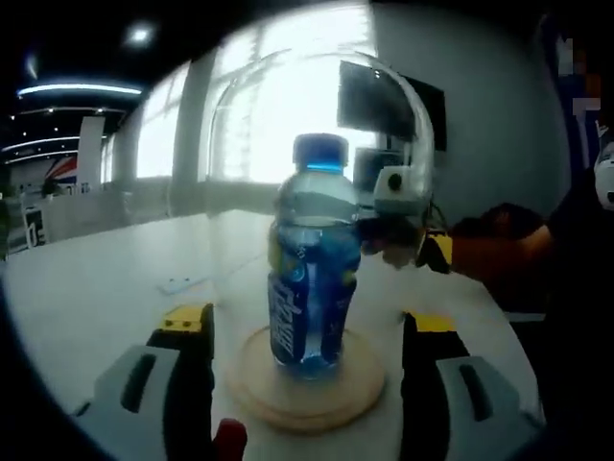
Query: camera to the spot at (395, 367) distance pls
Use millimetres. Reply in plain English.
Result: Along the camera's viewing axis, the spot at (395, 367) is 181 mm out.
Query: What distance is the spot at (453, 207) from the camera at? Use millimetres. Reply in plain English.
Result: The estimated depth of the spot at (453, 207) from the camera is 971 mm.
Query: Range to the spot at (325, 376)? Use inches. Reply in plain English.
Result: From where the picture was taken, the spot at (325, 376) is about 6.3 in away.
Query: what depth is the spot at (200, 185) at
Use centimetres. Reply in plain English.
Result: In this image, the depth of the spot at (200, 185) is roughly 189.2 cm.
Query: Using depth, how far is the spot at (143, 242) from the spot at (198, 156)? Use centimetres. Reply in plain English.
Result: Taking depth into account, the spot at (143, 242) and the spot at (198, 156) are 173.3 cm apart.
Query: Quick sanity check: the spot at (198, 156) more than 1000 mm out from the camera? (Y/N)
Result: Y
